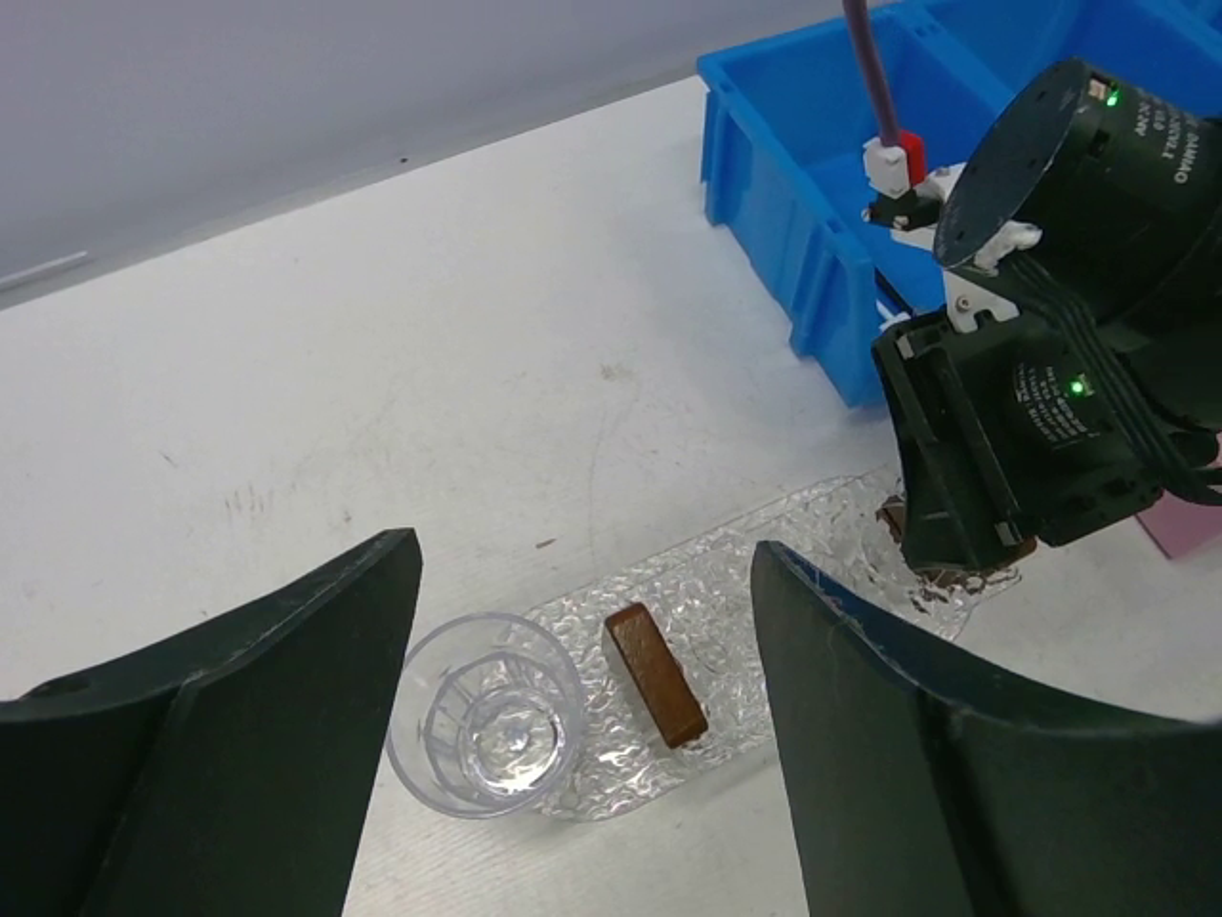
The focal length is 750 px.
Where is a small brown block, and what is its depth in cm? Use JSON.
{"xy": [655, 669], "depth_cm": 30.3}
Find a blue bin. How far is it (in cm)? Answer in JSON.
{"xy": [787, 119], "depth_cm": 54.1}
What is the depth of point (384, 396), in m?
0.499
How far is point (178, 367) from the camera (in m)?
0.518
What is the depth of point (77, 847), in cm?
6.0
